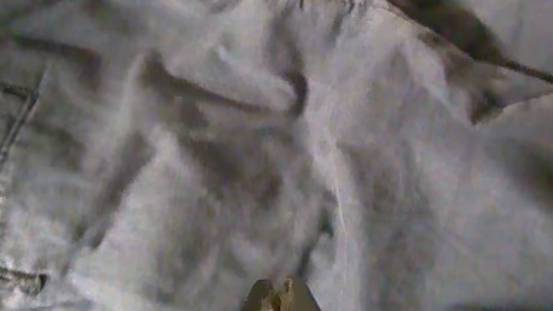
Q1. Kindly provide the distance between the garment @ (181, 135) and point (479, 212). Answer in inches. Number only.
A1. 5.3

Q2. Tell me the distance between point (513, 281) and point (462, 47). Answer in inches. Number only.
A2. 3.8

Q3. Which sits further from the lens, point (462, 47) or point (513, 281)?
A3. point (462, 47)

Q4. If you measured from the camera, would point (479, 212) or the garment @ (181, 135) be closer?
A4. point (479, 212)

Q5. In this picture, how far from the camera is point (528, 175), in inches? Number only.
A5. 6.7

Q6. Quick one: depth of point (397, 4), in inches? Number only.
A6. 8.2

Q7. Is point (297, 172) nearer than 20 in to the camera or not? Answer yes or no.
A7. Yes

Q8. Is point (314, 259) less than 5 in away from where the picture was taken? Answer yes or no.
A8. No

